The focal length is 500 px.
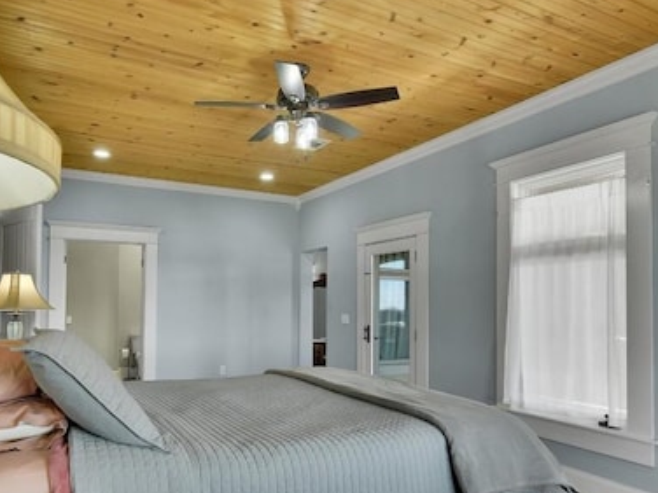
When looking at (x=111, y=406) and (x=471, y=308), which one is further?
(x=471, y=308)

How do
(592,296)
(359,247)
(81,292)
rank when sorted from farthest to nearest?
(81,292), (359,247), (592,296)

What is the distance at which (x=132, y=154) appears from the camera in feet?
15.5

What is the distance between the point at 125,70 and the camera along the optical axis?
10.2 feet

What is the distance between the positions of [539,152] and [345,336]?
287 centimetres

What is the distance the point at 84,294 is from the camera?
7.01 metres

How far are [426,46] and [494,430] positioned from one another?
2.13 m

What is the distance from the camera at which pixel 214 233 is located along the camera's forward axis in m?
5.93

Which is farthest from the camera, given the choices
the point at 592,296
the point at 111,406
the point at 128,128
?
the point at 128,128

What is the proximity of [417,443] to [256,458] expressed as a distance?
579 millimetres

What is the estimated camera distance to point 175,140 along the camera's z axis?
14.3 ft

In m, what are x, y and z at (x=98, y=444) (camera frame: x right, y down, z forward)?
(-0.66, 0.57, 1.34)

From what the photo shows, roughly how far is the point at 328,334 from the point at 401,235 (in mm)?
1716

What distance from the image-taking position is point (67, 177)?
5.08 metres

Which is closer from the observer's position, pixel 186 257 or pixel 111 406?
pixel 111 406

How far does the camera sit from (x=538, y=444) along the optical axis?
191 cm

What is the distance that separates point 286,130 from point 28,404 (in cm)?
203

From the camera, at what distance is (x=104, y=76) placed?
3.18 metres

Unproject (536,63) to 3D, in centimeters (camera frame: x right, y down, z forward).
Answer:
(124, -108, 321)

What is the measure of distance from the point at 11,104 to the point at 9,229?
14.4 feet

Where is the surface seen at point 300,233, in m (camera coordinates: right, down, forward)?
(-0.39, -0.15, 6.53)

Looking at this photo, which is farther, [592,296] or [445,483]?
[592,296]

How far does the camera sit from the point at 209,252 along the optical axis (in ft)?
19.2
